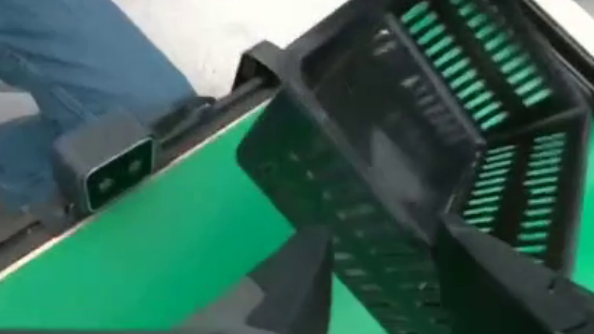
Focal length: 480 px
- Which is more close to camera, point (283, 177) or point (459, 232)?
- point (459, 232)
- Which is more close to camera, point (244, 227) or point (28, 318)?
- point (28, 318)
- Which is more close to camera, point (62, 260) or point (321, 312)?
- point (321, 312)
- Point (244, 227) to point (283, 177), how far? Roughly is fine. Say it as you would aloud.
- fourteen centimetres
